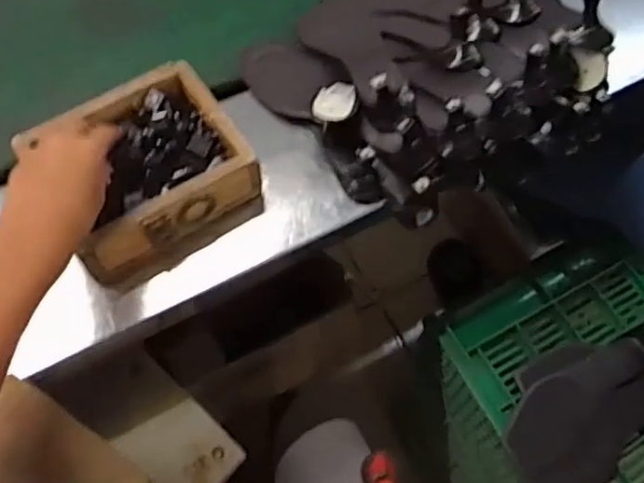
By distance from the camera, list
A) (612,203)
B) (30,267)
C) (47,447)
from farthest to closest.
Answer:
(612,203)
(47,447)
(30,267)

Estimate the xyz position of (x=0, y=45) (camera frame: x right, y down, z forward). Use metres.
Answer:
(-0.389, -0.239, 0.746)

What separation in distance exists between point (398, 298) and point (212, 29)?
93.3cm

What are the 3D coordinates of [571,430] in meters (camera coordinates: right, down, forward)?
(0.286, 0.213, 0.725)

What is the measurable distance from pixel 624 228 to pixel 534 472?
379 mm

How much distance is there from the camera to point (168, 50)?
724 millimetres

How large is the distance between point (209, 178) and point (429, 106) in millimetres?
225

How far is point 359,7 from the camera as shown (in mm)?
713

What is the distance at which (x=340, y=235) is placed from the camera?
0.647 meters

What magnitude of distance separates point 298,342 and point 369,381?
228mm

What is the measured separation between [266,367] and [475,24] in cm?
69.1

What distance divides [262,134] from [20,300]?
12.24 inches

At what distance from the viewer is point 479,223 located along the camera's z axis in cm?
135.3

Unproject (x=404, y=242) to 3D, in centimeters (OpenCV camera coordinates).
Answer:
(19.8, 0.0, 148.3)

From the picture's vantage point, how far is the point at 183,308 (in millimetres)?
579

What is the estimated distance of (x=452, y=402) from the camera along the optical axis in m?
0.878

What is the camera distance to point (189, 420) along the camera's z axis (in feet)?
2.131

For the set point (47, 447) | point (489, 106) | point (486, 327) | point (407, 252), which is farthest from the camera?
point (407, 252)

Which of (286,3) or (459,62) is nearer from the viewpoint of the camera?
(459,62)

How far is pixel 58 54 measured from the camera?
73.6cm

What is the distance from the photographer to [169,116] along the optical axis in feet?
1.982

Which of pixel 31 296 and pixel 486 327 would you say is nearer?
pixel 31 296
